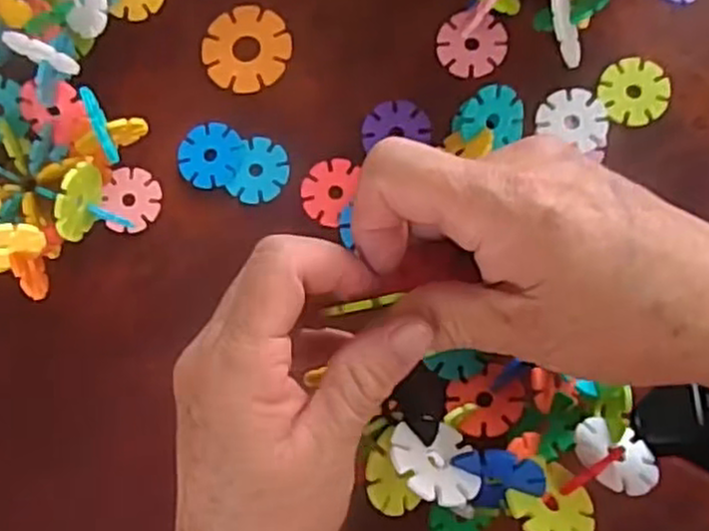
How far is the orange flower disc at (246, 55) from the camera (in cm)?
36.6
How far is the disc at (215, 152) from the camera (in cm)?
36.0
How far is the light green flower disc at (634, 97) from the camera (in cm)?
33.9
